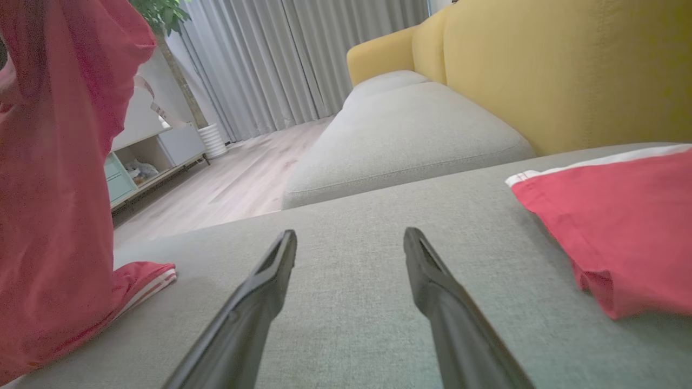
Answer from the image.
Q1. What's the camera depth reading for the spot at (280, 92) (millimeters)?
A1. 3484mm

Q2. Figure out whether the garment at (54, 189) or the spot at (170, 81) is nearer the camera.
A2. the garment at (54, 189)

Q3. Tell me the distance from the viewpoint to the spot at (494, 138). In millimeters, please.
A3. 535mm

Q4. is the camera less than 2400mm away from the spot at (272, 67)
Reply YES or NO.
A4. NO

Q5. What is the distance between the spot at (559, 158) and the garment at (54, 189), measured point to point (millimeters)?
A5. 549mm

